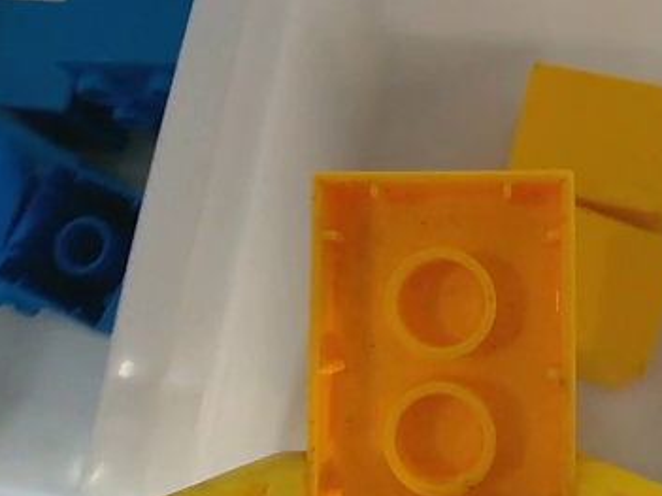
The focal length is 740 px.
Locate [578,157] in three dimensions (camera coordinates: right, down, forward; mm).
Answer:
(57, -21, 166)

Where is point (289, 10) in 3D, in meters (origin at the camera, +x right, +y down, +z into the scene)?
(-0.008, -0.045, 0.140)

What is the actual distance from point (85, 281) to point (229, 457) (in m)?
0.06

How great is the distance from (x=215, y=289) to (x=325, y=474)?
49 mm

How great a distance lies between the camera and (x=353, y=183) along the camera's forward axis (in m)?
0.09

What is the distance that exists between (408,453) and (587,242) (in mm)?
93

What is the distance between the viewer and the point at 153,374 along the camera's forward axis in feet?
0.42

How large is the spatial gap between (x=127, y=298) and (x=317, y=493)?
0.198 ft

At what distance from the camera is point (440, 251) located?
0.09m

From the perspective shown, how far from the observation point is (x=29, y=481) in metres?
0.21

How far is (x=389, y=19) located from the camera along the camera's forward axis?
207 millimetres

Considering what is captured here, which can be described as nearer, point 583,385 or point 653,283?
point 653,283

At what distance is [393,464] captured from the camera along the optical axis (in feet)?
0.28

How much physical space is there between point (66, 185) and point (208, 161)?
62 mm

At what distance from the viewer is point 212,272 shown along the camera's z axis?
0.13m

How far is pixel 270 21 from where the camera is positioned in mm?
140

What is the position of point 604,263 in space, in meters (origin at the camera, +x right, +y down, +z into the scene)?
(0.061, 0.003, 0.160)

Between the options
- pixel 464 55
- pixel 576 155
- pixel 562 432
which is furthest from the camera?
pixel 464 55

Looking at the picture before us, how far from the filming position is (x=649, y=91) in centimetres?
16.6

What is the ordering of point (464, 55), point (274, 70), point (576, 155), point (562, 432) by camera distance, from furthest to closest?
point (464, 55)
point (576, 155)
point (274, 70)
point (562, 432)

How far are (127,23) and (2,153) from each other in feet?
0.14

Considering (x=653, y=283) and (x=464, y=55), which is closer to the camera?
(x=653, y=283)

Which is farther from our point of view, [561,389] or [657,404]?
[657,404]
